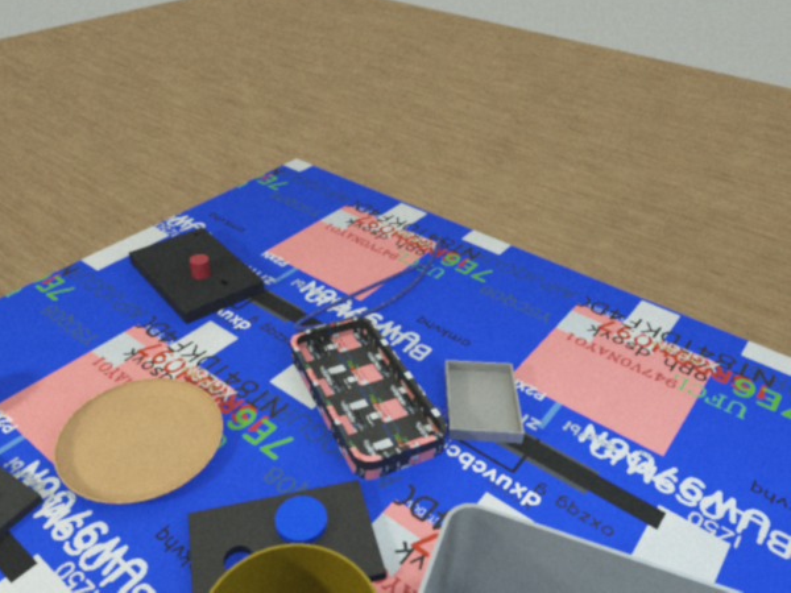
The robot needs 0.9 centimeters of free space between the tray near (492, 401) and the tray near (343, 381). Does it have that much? no
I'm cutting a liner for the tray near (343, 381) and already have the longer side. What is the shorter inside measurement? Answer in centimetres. 8.4 centimeters
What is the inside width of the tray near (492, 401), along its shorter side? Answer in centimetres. 6.6 centimeters
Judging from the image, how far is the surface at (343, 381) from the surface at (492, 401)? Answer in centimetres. 15.4 centimeters
